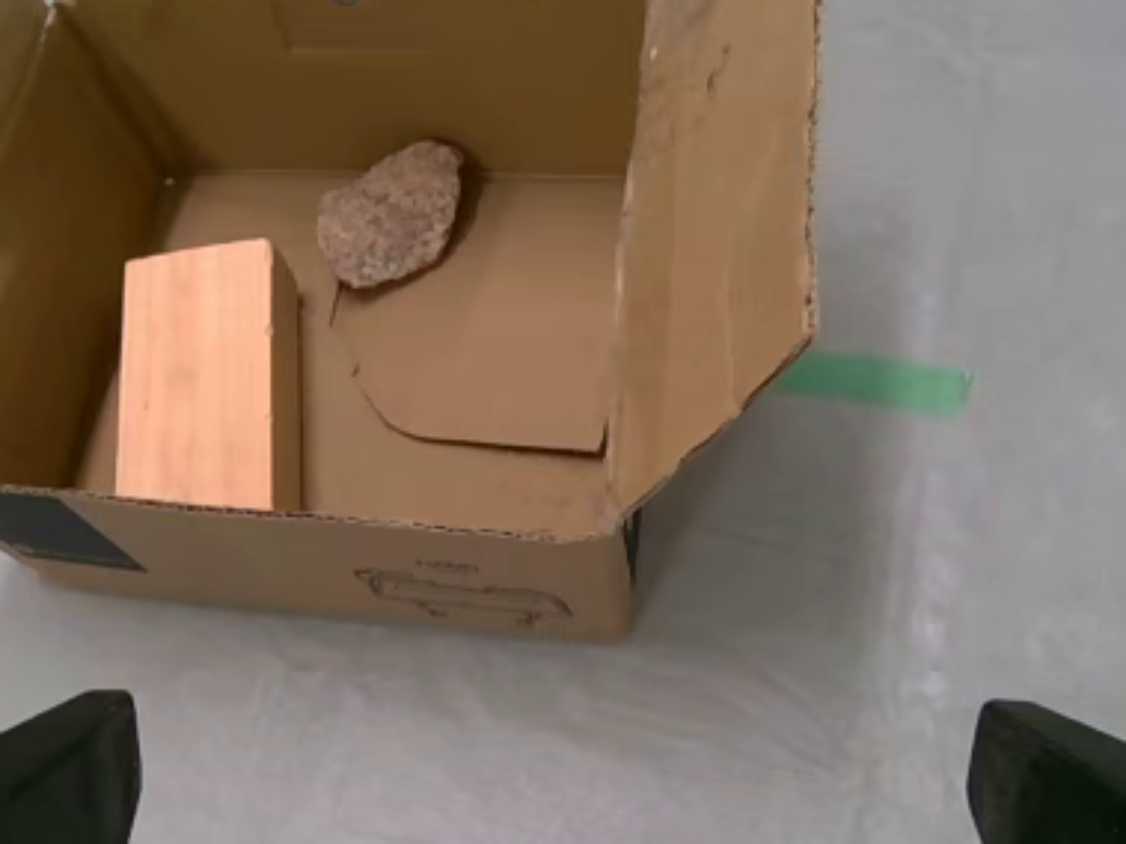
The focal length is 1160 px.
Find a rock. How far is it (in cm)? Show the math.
Pixel: (387, 224)
Endpoints: (327, 260), (460, 181)
Span in the image = sqrt((460 - 327)**2 + (260 - 181)**2) = 155 px
True span ~ 6.0 cm
Distance from the camera = focal length * true span / span in the image = 1160 * 6.0 / 155 = 44.9 cm
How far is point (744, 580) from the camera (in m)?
0.392
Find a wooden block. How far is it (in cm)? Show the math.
Pixel: (209, 319)
Endpoints: (120, 375), (298, 375)
Span in the image = 298 - 120 = 178 px
True span ~ 6.4 cm
Distance from the camera = focal length * true span / span in the image = 1160 * 6.4 / 178 = 41.7 cm
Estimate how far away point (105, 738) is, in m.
0.098
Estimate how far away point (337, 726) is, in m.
0.401
